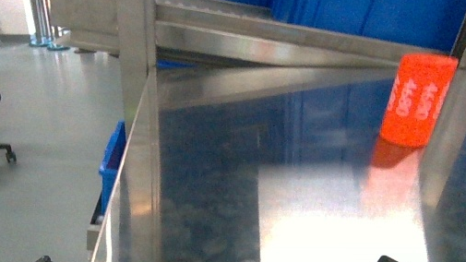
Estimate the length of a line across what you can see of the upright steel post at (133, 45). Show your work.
True size ≈ 6.4 cm
Edges: (119, 46), (155, 44)
Size in pixels = sqrt((155 - 119)^2 + (46 - 44)^2) = 36 px
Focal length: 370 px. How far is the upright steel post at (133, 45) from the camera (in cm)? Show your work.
Distance from the camera = focal length * true size / size in pixels = 370 * 6.4 / 36 = 65.8 cm
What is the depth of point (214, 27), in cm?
69.0
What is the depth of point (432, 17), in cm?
72.8
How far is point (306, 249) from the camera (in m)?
0.253
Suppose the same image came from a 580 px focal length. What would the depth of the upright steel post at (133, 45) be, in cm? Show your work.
Distance from the camera = focal length * true size / size in pixels = 580 * 6.4 / 36 = 103.1 cm
